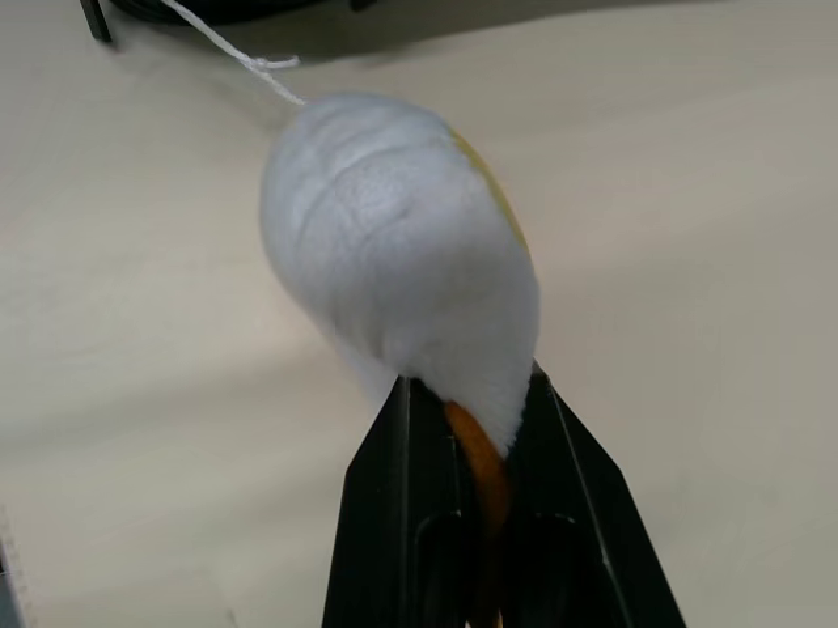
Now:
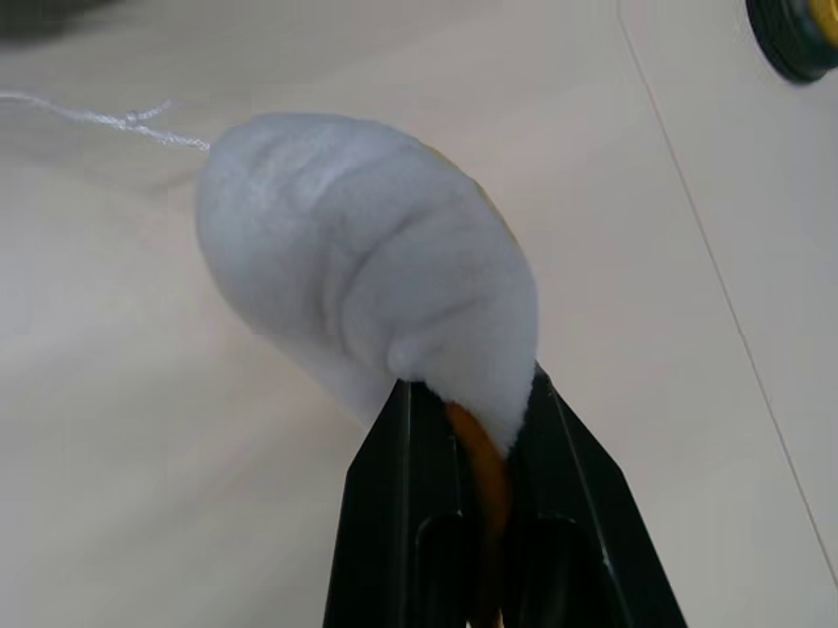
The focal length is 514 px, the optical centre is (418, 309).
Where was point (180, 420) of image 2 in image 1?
hidden
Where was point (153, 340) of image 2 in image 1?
hidden
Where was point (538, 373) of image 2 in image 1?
on the gripper
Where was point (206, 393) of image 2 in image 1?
hidden
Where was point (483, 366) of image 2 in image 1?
moved
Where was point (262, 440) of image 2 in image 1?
hidden
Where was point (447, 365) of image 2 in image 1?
moved
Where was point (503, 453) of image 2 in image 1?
on the gripper
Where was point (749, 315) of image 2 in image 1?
out of view
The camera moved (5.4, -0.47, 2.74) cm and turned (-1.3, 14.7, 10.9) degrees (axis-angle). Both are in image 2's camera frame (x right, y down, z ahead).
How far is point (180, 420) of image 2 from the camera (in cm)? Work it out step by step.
Match in image 1: hidden, so can't triangulate
Depth by eye ≈ 12.4 cm
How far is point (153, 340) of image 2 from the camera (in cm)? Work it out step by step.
Match in image 1: hidden, so can't triangulate
Depth by eye ≈ 12.1 cm
